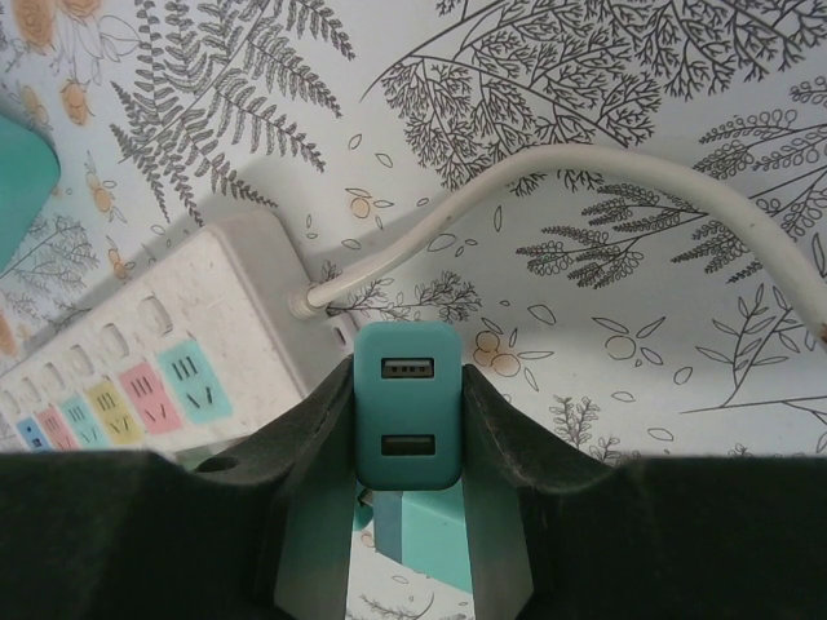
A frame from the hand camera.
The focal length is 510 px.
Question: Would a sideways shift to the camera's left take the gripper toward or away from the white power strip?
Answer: Toward.

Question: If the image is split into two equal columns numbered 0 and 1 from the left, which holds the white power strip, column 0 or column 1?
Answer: Column 0.

